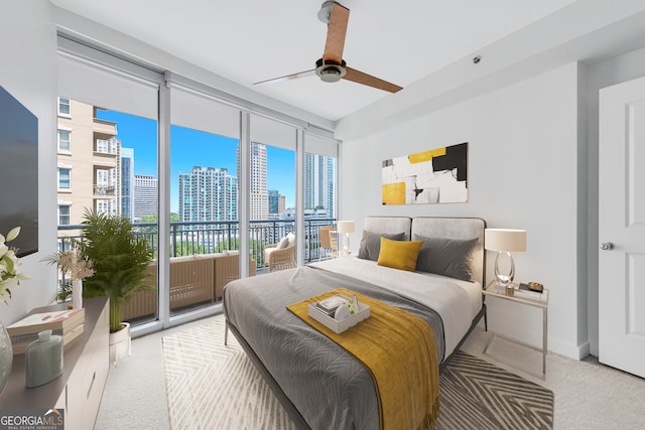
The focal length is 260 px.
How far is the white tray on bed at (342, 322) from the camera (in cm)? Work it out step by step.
Edges: (308, 314), (370, 315)
Physical size ~ 37.8 cm
Size in pixels = sqrt((370 - 308)**2 + (315 - 314)**2) = 62 px
Depth = focal length * physical size / size in pixels = 260 * 37.8 / 62 = 158.5 cm
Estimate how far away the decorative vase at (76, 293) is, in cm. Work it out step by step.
Edges: (76, 278), (77, 309)
Physical size ~ 20.5 cm
Size in pixels = sqrt((77 - 76)**2 + (309 - 278)**2) = 31 px
Depth = focal length * physical size / size in pixels = 260 * 20.5 / 31 = 171.9 cm
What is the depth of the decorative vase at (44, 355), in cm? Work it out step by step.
Edges: (43, 330), (43, 385)
Physical size ~ 22.3 cm
Size in pixels = 385 - 330 = 55 px
Depth = focal length * physical size / size in pixels = 260 * 22.3 / 55 = 105.4 cm
